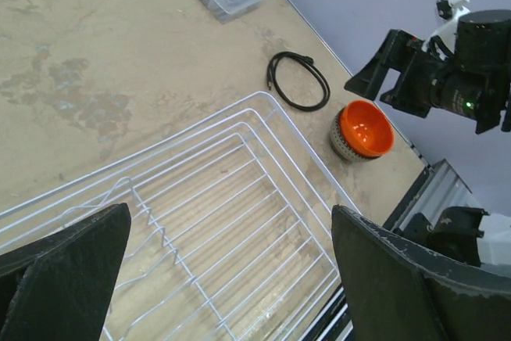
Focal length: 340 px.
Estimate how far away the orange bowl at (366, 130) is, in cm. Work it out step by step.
Real size ≈ 11.2 cm
Edge pixels: (349, 104), (382, 154)
Apparent size = √((382 - 349)² + (154 - 104)²) = 60 px
Depth = focal length × real size / apparent size = 340 × 11.2 / 60 = 63.5 cm
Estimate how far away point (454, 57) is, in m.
0.396
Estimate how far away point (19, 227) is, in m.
0.390
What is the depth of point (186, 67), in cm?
59.2
